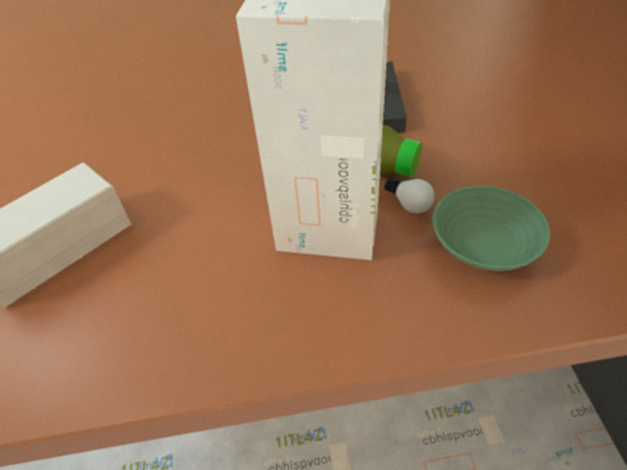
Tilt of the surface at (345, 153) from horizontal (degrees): 90
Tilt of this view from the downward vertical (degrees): 42
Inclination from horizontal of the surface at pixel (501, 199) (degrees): 55
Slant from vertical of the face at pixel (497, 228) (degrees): 90
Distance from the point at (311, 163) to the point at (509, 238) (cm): 17.0
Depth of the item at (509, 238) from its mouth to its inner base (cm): 1.8
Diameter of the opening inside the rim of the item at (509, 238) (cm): 7.8
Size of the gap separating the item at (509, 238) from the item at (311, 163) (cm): 4.2
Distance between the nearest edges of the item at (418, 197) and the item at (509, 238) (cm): 0.9
